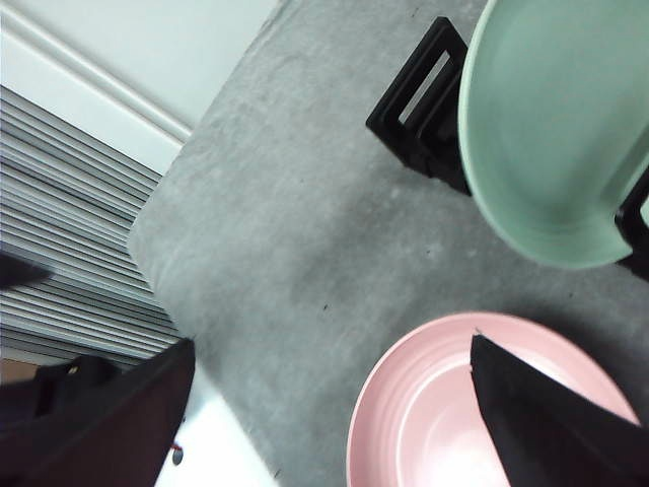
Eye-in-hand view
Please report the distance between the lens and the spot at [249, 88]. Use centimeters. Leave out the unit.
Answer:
75.0
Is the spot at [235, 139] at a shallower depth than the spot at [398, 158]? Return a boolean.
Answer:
false
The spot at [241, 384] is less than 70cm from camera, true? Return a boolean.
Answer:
true
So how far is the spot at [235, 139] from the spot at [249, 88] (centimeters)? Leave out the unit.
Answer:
9.9
